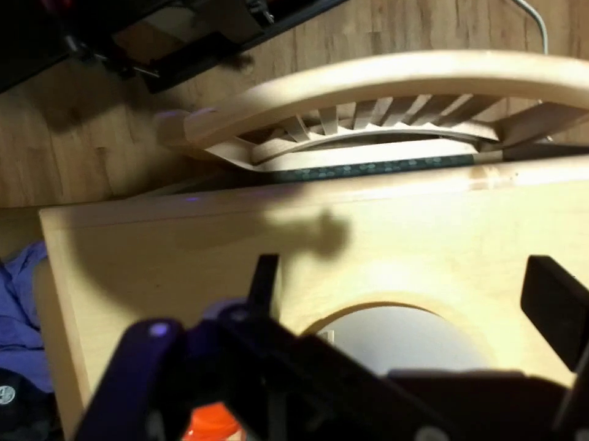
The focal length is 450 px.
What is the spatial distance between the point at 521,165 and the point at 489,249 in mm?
116

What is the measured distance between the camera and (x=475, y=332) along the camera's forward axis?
58.4cm

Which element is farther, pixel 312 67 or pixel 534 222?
pixel 312 67

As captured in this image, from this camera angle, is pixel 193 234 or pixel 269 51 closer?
pixel 193 234

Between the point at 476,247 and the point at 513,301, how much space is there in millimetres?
92

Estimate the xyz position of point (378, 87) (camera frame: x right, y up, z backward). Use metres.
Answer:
(0.082, 0.129, -0.431)

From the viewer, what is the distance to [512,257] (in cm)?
56.2

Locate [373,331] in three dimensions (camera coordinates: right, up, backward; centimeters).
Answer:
(8.8, -12.3, -49.4)

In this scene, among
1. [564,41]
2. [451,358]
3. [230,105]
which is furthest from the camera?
[564,41]

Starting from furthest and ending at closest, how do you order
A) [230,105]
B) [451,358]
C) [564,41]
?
[564,41] > [451,358] > [230,105]

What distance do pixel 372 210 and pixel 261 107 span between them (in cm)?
20.1

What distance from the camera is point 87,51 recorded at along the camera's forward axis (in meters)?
0.559

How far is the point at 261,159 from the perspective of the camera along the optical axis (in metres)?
0.707

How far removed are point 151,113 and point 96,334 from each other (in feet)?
3.317

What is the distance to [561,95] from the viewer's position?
0.432 metres

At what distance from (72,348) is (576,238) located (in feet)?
2.171

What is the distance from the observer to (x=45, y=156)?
150.1 centimetres

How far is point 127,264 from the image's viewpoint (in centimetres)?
57.8

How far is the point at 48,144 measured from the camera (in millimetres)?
1493

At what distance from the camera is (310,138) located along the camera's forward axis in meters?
0.746

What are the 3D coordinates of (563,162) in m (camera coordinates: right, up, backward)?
(0.342, 0.075, -0.557)

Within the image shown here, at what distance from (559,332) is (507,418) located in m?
0.065

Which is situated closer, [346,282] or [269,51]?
[346,282]
